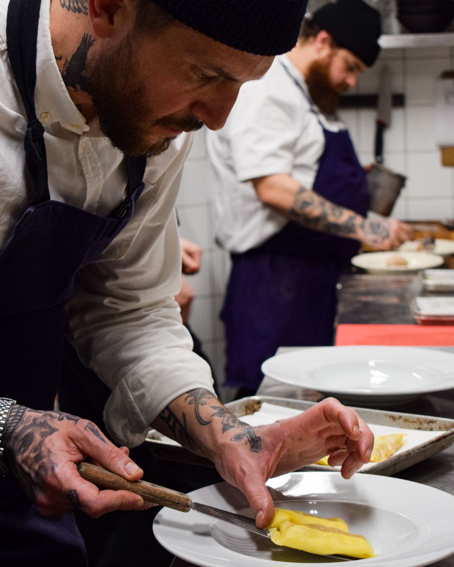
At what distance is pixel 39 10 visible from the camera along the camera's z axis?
92 cm

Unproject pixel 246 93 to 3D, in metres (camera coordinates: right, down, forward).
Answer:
(0.08, -0.76, 2.72)

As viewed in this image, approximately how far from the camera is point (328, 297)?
2.96 m

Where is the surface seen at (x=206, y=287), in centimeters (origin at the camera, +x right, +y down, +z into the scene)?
(-12, 2, 380)

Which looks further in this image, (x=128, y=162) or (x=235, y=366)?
(x=235, y=366)

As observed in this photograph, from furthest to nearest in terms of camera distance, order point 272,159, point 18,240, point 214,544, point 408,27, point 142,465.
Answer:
point 408,27 → point 272,159 → point 142,465 → point 18,240 → point 214,544

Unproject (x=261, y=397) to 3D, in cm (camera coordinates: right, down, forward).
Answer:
(6, 19, 115)

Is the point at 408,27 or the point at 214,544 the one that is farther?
the point at 408,27

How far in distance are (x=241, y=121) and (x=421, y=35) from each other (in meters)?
1.25

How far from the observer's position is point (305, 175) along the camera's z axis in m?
2.84

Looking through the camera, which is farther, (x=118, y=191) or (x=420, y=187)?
(x=420, y=187)

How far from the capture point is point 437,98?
152 inches

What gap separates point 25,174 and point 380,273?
5.91ft

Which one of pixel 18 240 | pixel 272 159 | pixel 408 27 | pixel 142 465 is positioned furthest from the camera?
pixel 408 27

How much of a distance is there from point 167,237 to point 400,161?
2.94 m

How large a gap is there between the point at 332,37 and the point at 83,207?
2.12m

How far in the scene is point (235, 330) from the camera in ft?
10.1

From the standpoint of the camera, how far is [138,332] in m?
1.19

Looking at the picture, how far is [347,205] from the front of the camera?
2926 mm

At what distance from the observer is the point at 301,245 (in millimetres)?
2889

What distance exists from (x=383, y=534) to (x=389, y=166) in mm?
3391

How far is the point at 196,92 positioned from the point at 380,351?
711 millimetres

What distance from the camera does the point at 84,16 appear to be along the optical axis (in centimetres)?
91
